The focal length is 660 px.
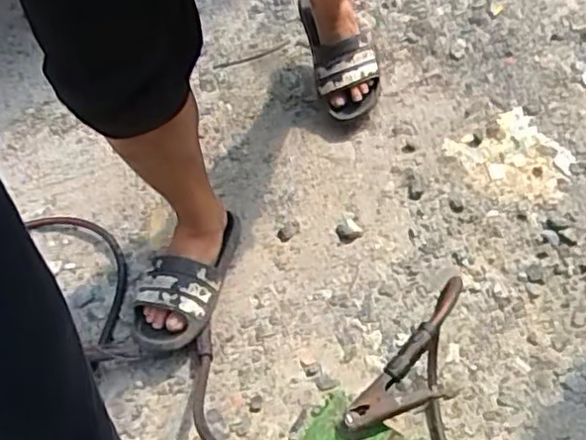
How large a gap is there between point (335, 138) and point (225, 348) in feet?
1.40

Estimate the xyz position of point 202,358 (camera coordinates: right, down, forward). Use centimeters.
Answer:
(-12.3, 18.8, 89.8)

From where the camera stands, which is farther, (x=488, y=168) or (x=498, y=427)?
(x=488, y=168)

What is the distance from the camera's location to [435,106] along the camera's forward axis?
3.830 ft

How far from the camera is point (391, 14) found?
131.1 centimetres

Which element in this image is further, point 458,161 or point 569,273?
point 458,161

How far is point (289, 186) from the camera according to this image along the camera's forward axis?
3.642ft

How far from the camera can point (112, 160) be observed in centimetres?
117.5

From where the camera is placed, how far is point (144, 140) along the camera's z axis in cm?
77.8

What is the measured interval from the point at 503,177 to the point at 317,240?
1.051ft

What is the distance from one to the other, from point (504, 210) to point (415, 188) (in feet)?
0.47

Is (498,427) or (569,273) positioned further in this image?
(569,273)

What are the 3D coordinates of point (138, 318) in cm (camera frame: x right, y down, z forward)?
(-22.4, 14.3, 95.9)

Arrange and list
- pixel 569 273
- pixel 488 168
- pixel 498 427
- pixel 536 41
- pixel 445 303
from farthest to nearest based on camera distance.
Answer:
pixel 536 41
pixel 488 168
pixel 569 273
pixel 498 427
pixel 445 303

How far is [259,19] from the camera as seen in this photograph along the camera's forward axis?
135.8 centimetres

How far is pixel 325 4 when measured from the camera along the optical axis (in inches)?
43.80

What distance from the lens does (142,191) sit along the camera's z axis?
44.46 inches

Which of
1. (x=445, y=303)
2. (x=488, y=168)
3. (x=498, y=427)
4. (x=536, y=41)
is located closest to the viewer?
(x=445, y=303)

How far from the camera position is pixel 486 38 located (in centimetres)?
123.2

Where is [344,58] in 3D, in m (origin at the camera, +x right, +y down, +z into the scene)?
(0.088, -0.273, 1.118)

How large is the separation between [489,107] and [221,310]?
58.4 cm

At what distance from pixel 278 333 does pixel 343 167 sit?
1.044 ft

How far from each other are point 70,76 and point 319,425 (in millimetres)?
444
